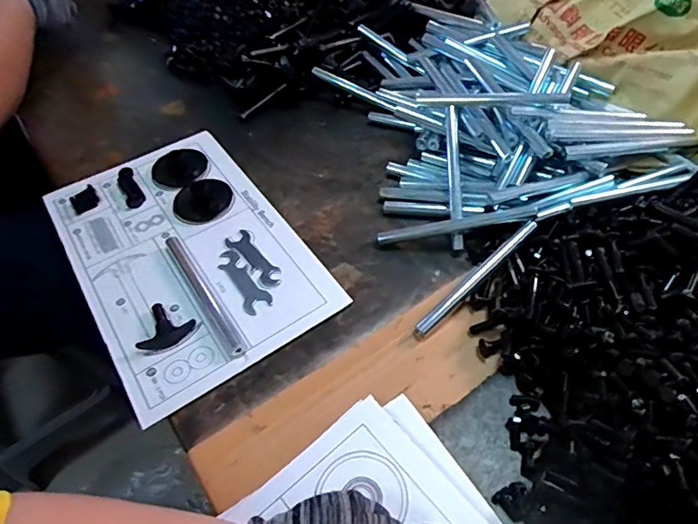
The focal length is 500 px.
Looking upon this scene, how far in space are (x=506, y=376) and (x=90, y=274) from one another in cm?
46.1

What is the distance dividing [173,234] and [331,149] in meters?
0.238

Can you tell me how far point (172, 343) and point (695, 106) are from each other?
0.638 metres

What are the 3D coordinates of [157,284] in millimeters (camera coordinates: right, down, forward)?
(-206, 24, 552)

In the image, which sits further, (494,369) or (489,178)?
(489,178)

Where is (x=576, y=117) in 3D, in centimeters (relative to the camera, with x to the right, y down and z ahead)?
(26.3, -16.6, 56.5)

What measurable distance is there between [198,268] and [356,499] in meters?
0.312

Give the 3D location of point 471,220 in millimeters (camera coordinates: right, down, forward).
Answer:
(140, -48, 560)

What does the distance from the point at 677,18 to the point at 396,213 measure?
1.320 feet

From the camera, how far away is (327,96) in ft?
2.483

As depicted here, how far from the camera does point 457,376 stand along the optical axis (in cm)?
47.7

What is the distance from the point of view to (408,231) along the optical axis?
56.8 centimetres

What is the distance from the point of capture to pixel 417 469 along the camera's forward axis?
0.419m

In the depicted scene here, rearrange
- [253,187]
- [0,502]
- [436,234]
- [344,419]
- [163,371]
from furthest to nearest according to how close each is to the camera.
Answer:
[253,187] → [436,234] → [163,371] → [344,419] → [0,502]

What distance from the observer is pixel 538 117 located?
0.575 metres

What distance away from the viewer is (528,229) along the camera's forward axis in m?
0.532

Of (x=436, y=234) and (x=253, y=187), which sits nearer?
(x=436, y=234)

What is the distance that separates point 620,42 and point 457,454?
1.776ft

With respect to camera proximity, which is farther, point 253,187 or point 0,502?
point 253,187

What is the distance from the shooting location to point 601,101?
2.075 feet

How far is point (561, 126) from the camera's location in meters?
0.555

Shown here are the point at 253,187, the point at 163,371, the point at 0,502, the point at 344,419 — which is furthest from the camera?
the point at 253,187

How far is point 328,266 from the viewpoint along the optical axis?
565 mm
